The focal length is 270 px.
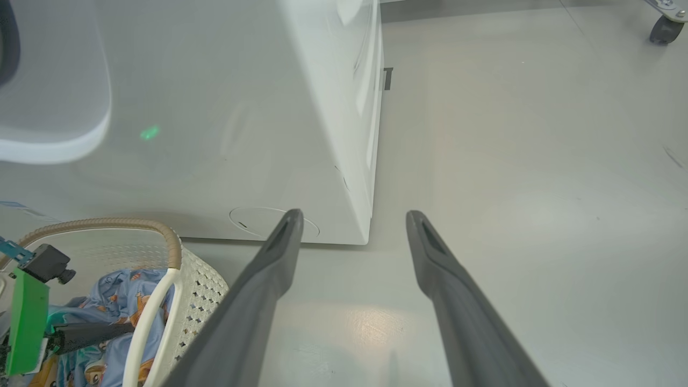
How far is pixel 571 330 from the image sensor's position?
279 millimetres

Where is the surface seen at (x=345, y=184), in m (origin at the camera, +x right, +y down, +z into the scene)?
(0.004, -0.006, 0.223)

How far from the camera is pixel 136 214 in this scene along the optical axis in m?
0.333

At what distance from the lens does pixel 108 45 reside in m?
0.129

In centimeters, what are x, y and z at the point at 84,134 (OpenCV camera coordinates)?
(-21.6, -4.9, 21.6)

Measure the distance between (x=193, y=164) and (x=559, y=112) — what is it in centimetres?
56.2

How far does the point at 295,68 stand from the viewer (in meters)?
0.131

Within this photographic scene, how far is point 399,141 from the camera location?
0.475m

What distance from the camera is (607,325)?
27.4 cm

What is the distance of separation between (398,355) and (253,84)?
0.309 meters

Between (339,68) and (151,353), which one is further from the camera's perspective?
(151,353)

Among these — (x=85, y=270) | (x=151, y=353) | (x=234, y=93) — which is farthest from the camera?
(x=85, y=270)

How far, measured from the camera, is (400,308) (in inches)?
12.73

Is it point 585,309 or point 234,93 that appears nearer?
point 234,93

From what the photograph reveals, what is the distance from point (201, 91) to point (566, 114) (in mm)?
557

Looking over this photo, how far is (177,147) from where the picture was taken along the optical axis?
199 millimetres

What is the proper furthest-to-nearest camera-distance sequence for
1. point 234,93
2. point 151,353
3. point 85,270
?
point 85,270 > point 151,353 > point 234,93

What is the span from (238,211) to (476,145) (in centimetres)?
38.4

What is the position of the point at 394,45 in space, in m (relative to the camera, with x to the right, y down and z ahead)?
(0.131, -0.361, 0.647)

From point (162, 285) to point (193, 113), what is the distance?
0.159 m

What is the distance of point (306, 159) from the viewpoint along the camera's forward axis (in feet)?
0.641

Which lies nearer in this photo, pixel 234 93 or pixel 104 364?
pixel 234 93

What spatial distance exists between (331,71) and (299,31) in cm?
4.7
